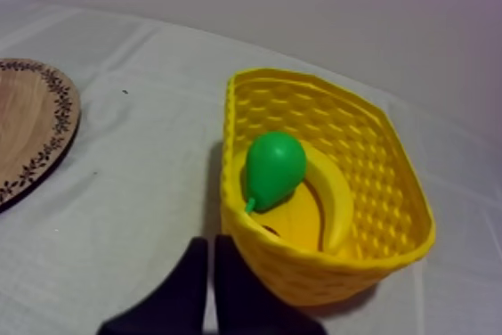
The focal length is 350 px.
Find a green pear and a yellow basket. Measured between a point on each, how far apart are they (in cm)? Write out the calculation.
Green pear: at (274, 167), depth: about 32.1 cm
Yellow basket: at (309, 268), depth: about 20.0 cm
Offset across the image: about 6.2 cm
Depth offset = 32.1 - 20.0 = 12.1 cm
Total distance = sqrt(offset across the image^2 + depth offset^2) = sqrt(6.2^2 + 12.1^2) = 13.6 cm
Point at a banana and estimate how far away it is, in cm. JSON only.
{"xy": [336, 200], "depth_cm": 33.9}
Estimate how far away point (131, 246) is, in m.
0.287
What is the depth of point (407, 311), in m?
0.293
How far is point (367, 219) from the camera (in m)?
0.329
